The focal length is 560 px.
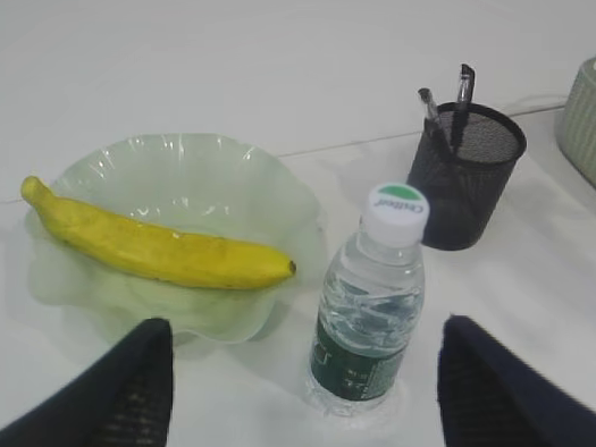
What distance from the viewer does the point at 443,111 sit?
0.482 metres

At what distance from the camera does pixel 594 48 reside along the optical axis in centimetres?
82.0

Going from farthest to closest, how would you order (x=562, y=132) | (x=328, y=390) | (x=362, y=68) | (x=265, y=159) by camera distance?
(x=362, y=68) → (x=562, y=132) → (x=265, y=159) → (x=328, y=390)

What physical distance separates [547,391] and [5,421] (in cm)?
37.2

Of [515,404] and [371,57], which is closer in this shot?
[515,404]

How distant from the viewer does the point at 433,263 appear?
49.6 centimetres

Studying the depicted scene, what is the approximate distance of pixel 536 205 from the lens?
22.27 inches

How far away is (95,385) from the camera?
0.294 ft

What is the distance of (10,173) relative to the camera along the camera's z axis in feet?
1.718

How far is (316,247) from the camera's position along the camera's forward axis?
433 millimetres

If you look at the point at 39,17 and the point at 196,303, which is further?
the point at 39,17

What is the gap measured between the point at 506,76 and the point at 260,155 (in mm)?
418

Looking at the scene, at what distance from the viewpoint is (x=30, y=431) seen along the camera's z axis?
0.077 meters

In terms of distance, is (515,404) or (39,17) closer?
(515,404)

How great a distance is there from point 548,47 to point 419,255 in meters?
0.652

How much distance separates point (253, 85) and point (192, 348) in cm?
36.2

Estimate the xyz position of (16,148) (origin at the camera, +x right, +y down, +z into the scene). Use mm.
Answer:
(-275, -74, 548)

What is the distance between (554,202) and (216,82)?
399mm

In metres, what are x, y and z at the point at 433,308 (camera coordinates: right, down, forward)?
(0.111, 0.069, 0.462)

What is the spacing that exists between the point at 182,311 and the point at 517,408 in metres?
0.372

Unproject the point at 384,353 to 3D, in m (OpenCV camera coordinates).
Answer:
(0.050, 0.076, 0.328)

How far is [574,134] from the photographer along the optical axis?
59.5 centimetres

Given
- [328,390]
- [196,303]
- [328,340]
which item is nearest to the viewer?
[328,340]
